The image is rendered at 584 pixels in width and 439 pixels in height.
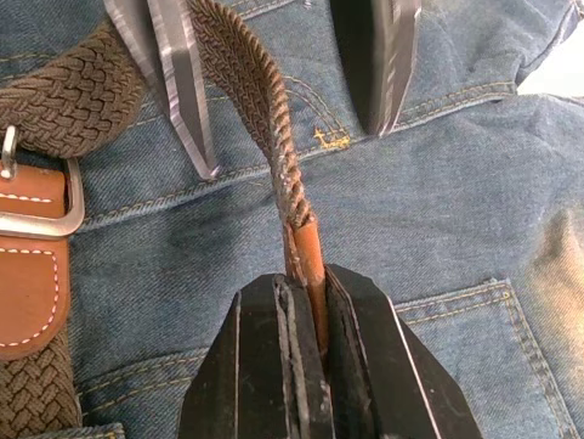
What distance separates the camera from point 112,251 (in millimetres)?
150

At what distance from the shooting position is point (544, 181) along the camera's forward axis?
253 millimetres

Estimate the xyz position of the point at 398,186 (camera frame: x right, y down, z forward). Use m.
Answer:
(0.049, -0.015, 0.224)

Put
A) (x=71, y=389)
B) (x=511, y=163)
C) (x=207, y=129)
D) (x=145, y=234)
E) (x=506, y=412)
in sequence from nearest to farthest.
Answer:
(x=207, y=129) < (x=71, y=389) < (x=145, y=234) < (x=506, y=412) < (x=511, y=163)

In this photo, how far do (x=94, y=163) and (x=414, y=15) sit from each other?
0.111m

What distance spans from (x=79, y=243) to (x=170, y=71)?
8.3 centimetres

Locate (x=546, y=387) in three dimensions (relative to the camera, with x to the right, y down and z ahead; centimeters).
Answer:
(11.6, 7.6, 21.5)

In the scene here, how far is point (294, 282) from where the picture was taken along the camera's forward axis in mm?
84

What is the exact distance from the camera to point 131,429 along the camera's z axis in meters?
0.129

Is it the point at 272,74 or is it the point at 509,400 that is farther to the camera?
the point at 509,400

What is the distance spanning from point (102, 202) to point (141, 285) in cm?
3.0

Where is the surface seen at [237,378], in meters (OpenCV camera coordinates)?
(-0.007, 0.021, 0.061)

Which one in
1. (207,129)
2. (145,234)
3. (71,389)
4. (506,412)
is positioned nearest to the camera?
(207,129)

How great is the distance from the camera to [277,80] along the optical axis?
0.360ft

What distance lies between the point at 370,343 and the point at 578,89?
38.1 cm

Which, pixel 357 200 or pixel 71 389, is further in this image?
pixel 357 200

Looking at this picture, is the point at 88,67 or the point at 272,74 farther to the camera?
the point at 88,67

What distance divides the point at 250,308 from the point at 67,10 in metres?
0.162

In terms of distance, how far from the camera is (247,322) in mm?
71

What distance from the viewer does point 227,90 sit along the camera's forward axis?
0.518 ft

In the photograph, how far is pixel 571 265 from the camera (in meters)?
0.241

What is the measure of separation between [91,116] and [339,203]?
104 mm

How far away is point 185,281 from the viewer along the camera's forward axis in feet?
0.511
